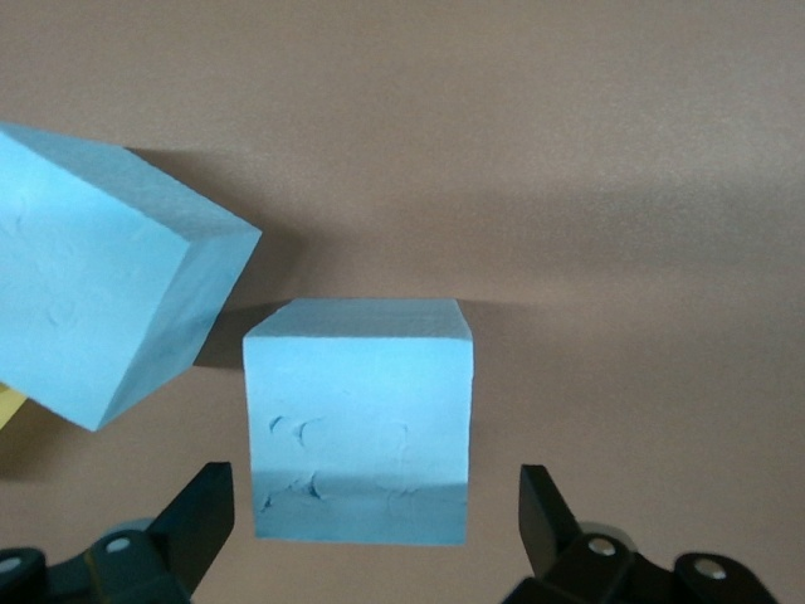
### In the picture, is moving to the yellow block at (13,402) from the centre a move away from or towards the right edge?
away from

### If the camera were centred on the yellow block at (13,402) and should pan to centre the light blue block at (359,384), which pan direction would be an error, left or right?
left

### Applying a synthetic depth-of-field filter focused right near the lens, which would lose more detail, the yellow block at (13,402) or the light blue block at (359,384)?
the yellow block

